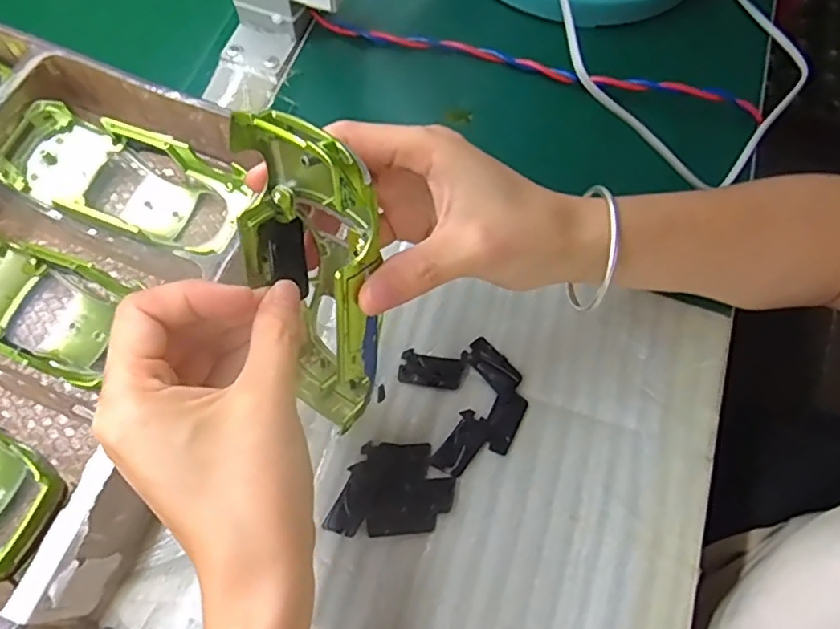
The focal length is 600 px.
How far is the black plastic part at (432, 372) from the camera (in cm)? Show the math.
Opposite edges: (400, 364), (462, 378)
Actual span ≈ 3.3 cm
Span in pixels = sqrt((462 - 400)^2 + (378 - 364)^2) = 64 px
Distance from the camera = focal length * actual span / span in pixels = 600 * 3.3 / 64 = 30.9 cm
